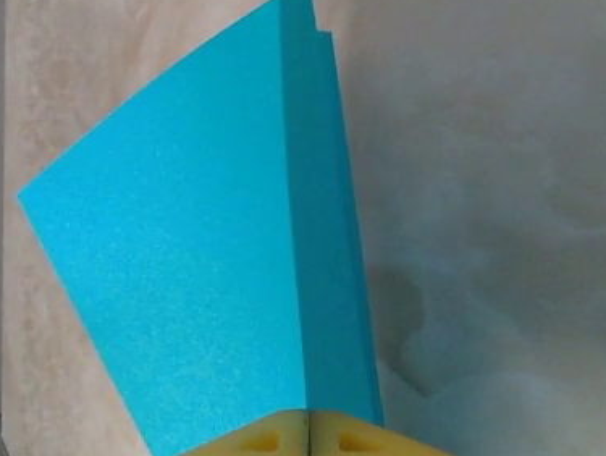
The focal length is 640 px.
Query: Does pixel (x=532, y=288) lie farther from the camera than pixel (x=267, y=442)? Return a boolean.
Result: True
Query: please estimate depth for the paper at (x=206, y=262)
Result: Roughly 11.8 cm.
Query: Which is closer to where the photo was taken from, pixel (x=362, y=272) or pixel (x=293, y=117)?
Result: Pixel (x=293, y=117).
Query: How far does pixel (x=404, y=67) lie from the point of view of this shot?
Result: Roughly 14.6 cm.
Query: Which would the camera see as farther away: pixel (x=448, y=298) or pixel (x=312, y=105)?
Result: Pixel (x=448, y=298).
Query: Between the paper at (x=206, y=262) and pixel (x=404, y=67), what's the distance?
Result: Roughly 6.6 cm.
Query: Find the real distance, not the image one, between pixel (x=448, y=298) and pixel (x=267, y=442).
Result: Roughly 6.7 cm.
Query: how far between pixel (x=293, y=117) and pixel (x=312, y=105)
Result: Roughly 0.7 cm.
